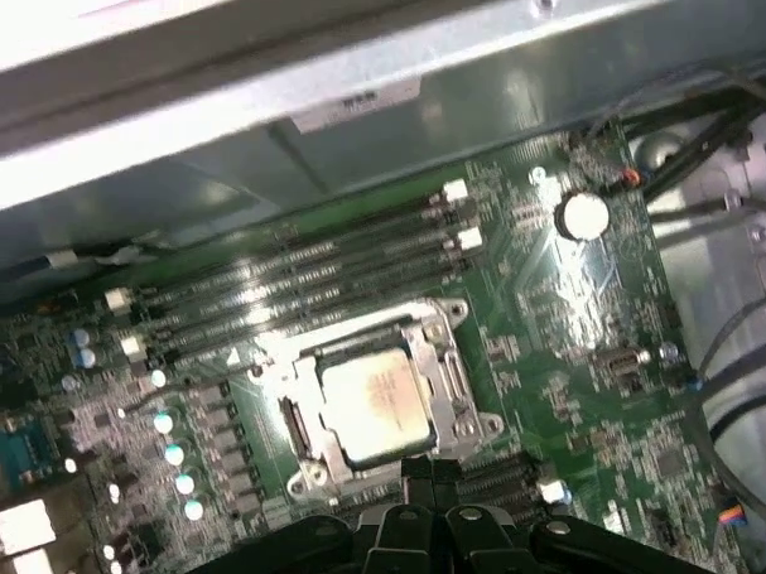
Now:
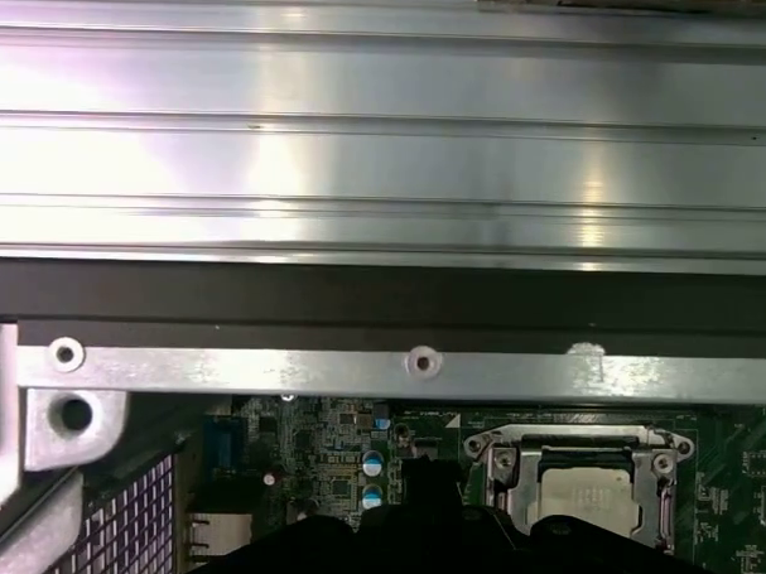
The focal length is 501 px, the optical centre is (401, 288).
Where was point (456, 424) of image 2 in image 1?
[235, 359]
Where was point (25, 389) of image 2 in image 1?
out of view
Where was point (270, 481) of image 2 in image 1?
[73, 466]
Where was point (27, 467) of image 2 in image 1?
out of view
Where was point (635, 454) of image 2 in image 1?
[404, 330]
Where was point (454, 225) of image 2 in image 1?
hidden
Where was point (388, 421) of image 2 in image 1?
[167, 375]
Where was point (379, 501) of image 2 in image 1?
[181, 451]
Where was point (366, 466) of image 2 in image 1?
[157, 423]
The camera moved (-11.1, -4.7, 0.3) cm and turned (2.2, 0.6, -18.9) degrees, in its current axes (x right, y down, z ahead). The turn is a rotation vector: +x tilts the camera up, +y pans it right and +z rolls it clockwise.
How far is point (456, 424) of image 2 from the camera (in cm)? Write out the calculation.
Match in image 1: (235, 359)
Lens distortion: small
With the camera's turn undone = (235, 359) rotated by (-2.2, -0.6, 18.9) degrees = (211, 320)
Disparity in x = 211 - 456 = -245 px
Pixels from centre = 211 - 401 = -190 px
Depth = (focal length * move right - pixels from centre * move ahead) / disparity = (501 * (-11.1) - (-190) * 0.3) / (-245) = (-5561.1 - (-57)) / (-245) = -5504.1 / (-245) = 22.5 cm
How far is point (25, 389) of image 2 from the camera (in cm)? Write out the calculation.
Match in image 1: out of view, so can't triangulate
Depth by eye: about 7.0 cm
